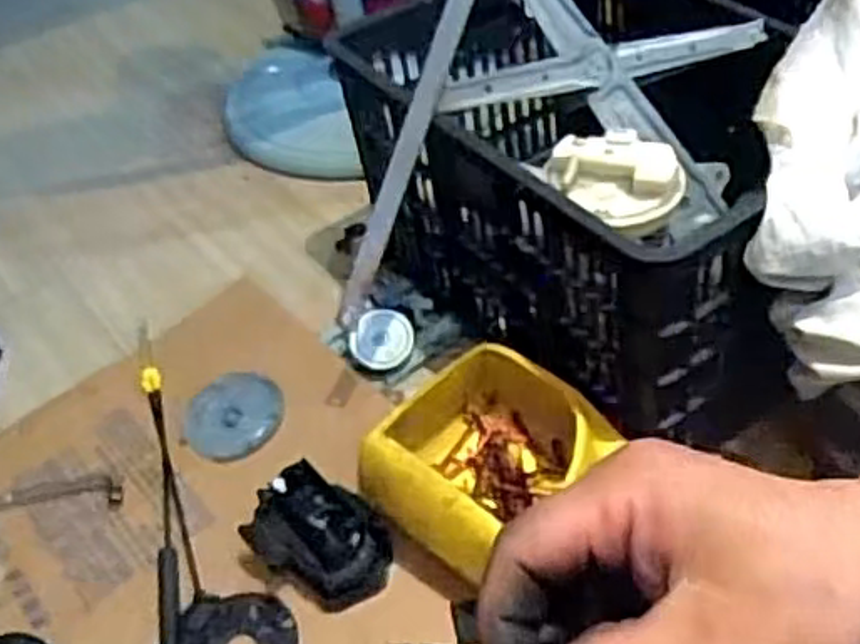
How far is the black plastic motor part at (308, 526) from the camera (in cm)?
83.2
